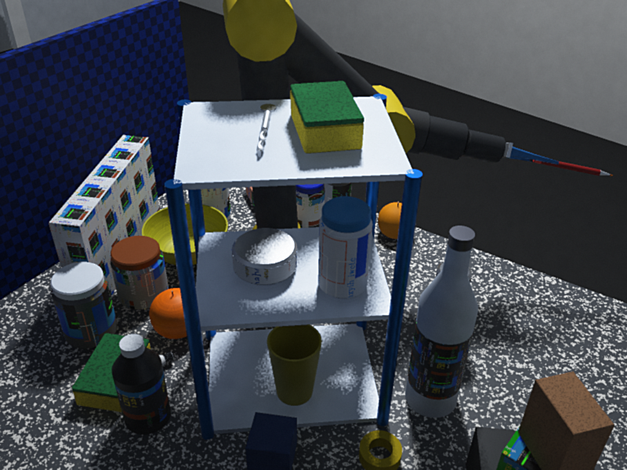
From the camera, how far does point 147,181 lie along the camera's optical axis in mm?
1211

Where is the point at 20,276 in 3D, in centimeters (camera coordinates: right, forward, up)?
(-56.7, 123.4, -8.1)

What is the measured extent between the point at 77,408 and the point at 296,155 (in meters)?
0.52

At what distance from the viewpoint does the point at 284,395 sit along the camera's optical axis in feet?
2.97

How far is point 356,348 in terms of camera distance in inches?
39.60

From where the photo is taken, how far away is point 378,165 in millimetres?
672

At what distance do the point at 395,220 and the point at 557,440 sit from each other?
2.008ft

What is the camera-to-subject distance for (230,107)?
77.8 cm

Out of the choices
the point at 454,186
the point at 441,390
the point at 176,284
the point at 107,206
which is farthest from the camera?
the point at 454,186

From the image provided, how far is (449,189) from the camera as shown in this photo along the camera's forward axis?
273.1cm

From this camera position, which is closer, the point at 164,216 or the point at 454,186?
the point at 164,216

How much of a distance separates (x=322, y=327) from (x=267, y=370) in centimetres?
12.6

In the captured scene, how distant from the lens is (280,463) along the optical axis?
31.92 inches

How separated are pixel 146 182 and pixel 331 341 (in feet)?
1.57

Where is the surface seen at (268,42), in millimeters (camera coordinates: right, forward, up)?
(-57, 803, 242)

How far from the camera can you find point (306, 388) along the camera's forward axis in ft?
2.93

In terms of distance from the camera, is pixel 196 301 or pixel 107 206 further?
pixel 107 206
